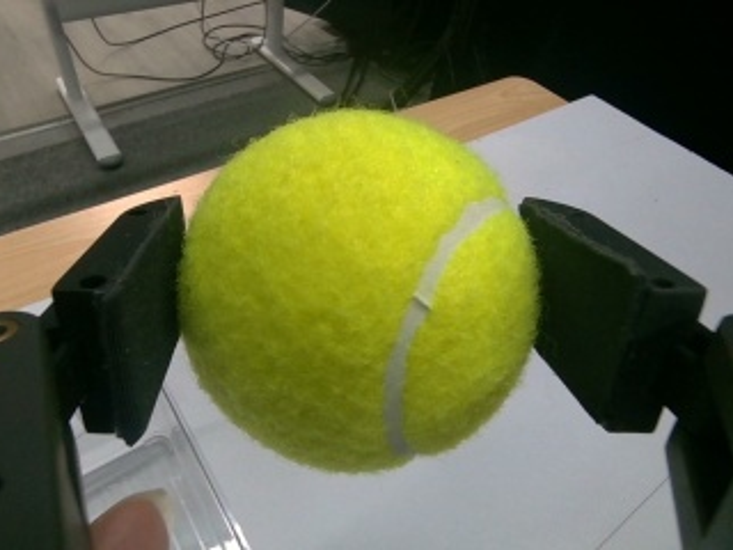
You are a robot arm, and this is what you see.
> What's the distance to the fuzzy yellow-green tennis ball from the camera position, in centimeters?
7.7 cm.
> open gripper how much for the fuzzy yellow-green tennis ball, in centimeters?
6.7 cm.
